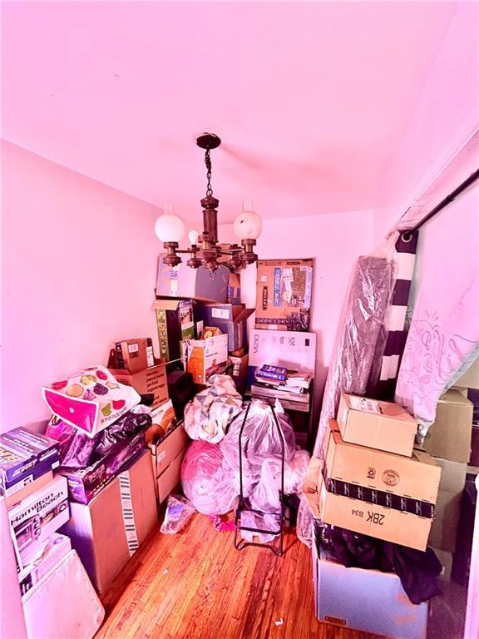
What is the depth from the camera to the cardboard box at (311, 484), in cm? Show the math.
Edges: (315, 457), (312, 516)
True span parallel to the image plane: about 35.0 cm
Span in the image = sqrt((315 - 312)^2 + (516 - 457)^2) = 59 px
Focal length: about 230 px
Depth = focal length * true span / span in the image = 230 * 35.0 / 59 = 136.4 cm
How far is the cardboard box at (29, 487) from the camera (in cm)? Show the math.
Edges: (5, 503), (53, 473)
True span parallel to the image plane: about 24.7 cm
Span in the image = sqrt((53 - 5)^2 + (503 - 473)^2) = 57 px
Depth = focal length * true span / span in the image = 230 * 24.7 / 57 = 99.7 cm
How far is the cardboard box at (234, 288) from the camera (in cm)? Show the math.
Edges: (233, 272), (233, 304)
True span parallel to the image plane: about 34.9 cm
Span in the image = 304 - 272 = 32 px
Depth = focal length * true span / span in the image = 230 * 34.9 / 32 = 250.8 cm
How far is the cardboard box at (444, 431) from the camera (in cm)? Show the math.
Edges: (453, 389), (453, 461)
True span parallel to the image plane: about 33.1 cm
Span in the image = 461 - 389 = 72 px
Depth = focal length * true span / span in the image = 230 * 33.1 / 72 = 105.7 cm
